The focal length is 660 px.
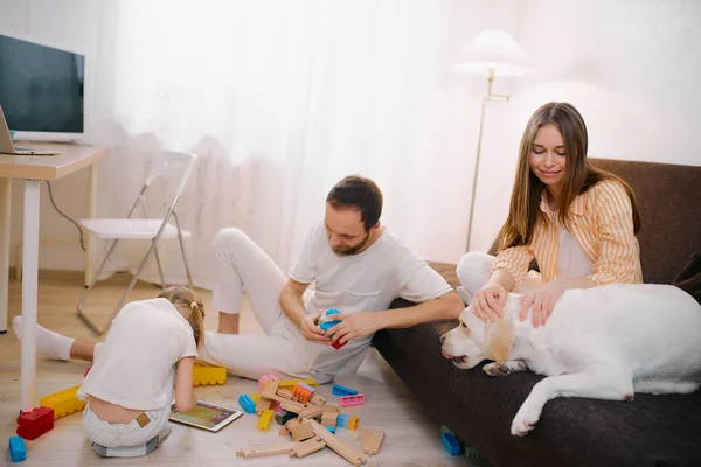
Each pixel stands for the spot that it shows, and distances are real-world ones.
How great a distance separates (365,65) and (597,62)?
4.11ft

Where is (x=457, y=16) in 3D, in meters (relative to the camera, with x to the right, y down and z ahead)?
(0.61, -1.24, 3.81)

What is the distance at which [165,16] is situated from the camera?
350cm

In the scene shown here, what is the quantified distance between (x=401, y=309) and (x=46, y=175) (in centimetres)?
116

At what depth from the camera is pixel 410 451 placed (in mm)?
1993

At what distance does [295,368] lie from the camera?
2387 mm

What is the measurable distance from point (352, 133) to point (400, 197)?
46 centimetres

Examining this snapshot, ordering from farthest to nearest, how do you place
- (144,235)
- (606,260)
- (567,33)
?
(567,33)
(144,235)
(606,260)

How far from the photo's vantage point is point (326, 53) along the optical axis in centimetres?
367

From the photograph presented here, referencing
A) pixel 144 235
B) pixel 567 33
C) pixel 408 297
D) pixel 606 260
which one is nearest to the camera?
pixel 606 260

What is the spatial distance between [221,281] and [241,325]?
2.20 ft

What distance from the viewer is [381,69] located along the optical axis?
12.3 ft

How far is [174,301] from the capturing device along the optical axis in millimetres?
2021

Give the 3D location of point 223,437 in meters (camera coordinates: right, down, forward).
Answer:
(-0.38, 0.61, 1.98)

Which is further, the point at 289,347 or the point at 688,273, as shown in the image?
the point at 289,347

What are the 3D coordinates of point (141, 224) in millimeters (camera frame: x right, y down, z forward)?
(-992, -42, 3156)

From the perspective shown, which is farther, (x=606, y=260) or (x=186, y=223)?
(x=186, y=223)

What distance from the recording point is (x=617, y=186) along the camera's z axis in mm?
1908

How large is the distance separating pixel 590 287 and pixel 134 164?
2.62 meters

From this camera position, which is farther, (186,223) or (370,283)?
(186,223)

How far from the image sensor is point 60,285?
3.51 metres

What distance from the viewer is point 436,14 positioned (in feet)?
12.4

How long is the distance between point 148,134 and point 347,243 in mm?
1867
